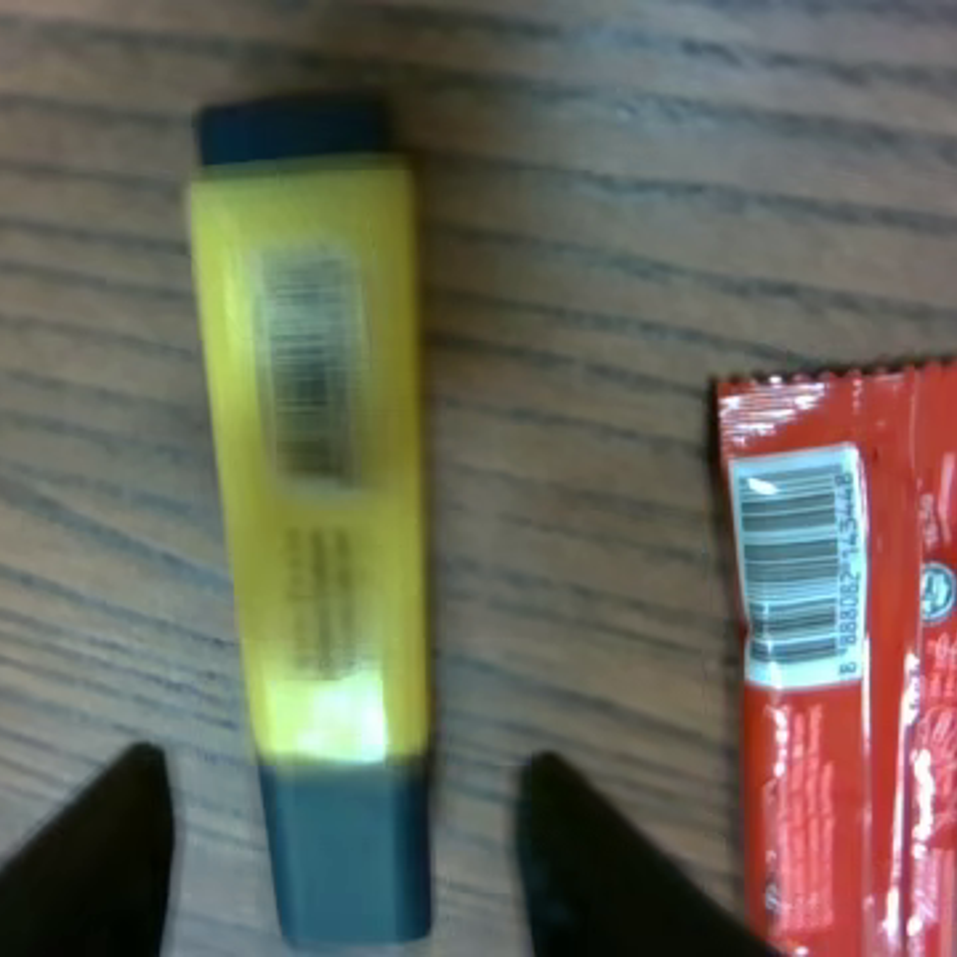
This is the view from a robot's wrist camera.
What depth does the camera see the red packet near (836, 442) at (inches)? Roughly is fine.
4 in

